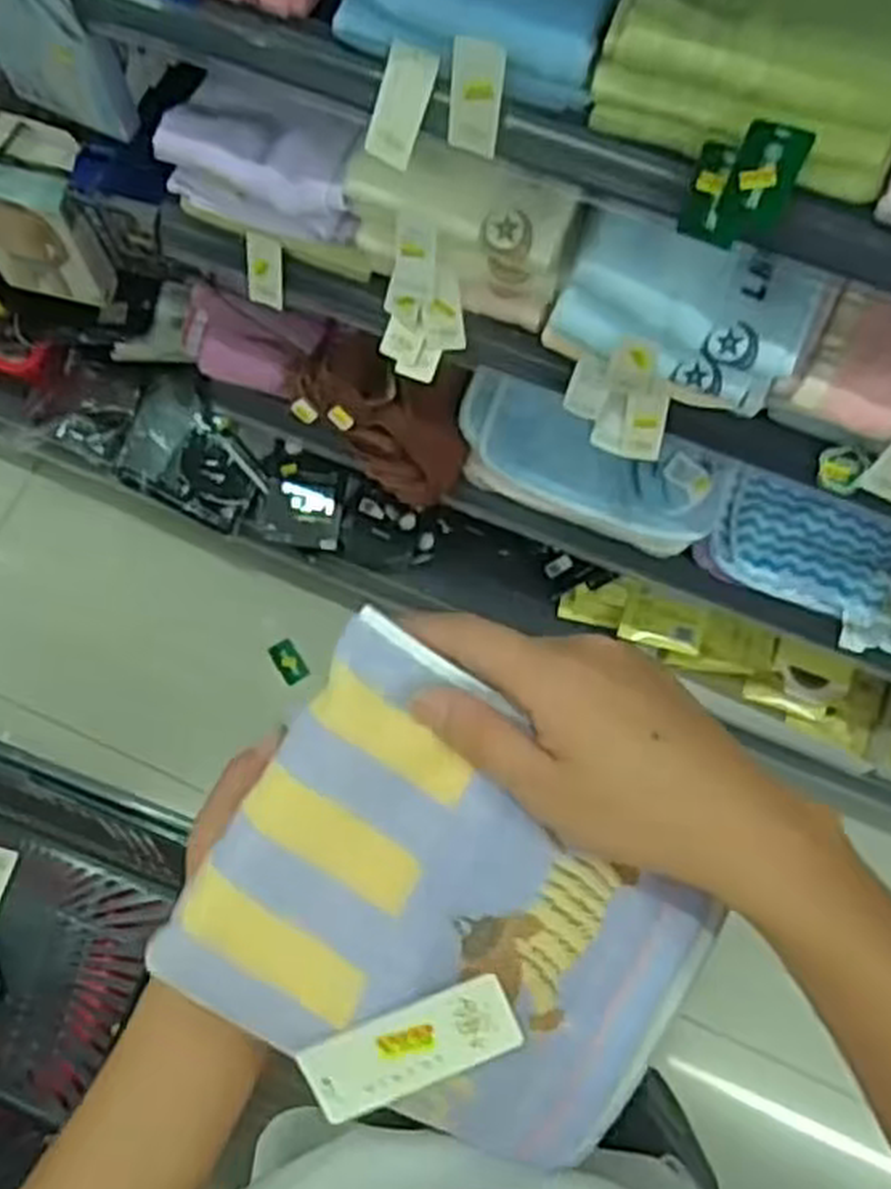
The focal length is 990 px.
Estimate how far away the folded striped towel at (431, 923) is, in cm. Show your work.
Edges: (248, 793), (649, 1067)
Actual size ≈ 18.6 cm
Apparent size = √((649 - 248)² + (1067 - 793)²) = 486 px
Distance from the camera = focal length · actual size / apparent size = 990 · 18.6 / 486 = 37.9 cm
